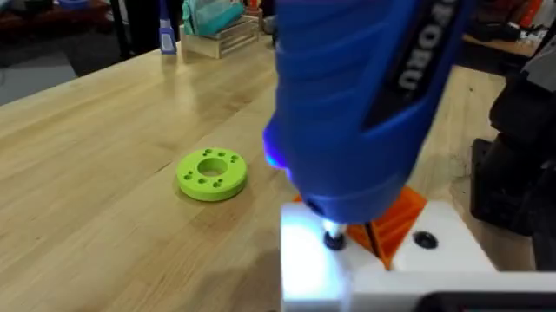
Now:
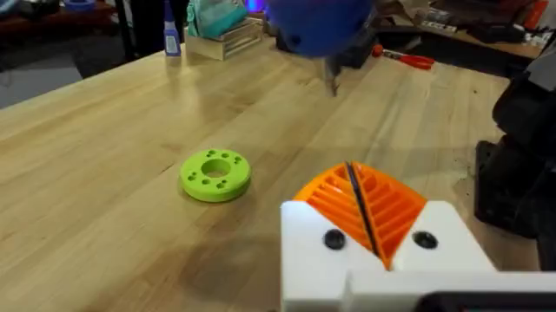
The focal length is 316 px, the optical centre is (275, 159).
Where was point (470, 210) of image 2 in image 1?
[466, 208]
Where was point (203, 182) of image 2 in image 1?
[200, 181]
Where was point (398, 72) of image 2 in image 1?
hidden
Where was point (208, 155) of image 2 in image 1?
[204, 154]
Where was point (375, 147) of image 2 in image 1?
hidden
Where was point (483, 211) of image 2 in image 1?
[479, 209]
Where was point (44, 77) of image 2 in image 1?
[38, 76]
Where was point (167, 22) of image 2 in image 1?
[162, 21]
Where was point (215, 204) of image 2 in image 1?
[211, 204]
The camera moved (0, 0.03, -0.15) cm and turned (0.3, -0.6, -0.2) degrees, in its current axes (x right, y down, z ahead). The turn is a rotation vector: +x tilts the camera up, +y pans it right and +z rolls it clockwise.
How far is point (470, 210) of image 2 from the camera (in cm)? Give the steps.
In image 1: (466, 208)
Lens distortion: small
Without the rotation = (466, 208) rotated by (-0.3, 0.6, 0.2) degrees = (471, 211)
Disparity in x = 471 - 470 = 1 px, too small to triangulate
Depth by eye ≈ 41.6 cm
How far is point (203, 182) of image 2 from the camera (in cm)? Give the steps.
In image 1: (200, 181)
Lens distortion: small
Without the rotation = (200, 181) rotated by (-0.3, 0.6, 0.2) degrees = (203, 182)
Disparity in x = 203 - 203 = 0 px, too small to triangulate
Depth by eye ≈ 39.2 cm
